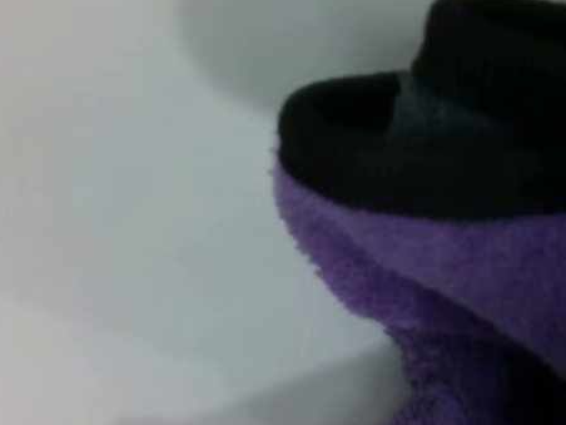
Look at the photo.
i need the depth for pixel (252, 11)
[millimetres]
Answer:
About 129 mm from the camera.
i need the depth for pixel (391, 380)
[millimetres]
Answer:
Close to 137 mm.
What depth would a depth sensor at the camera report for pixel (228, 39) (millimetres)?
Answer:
It's 129 mm away.
